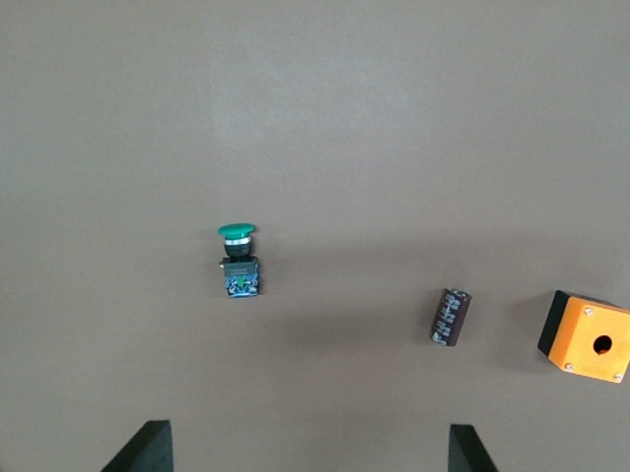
**Question:** Can you tell which is nearer the fingertips, the orange box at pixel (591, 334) or the green cap?
**Answer:** green cap

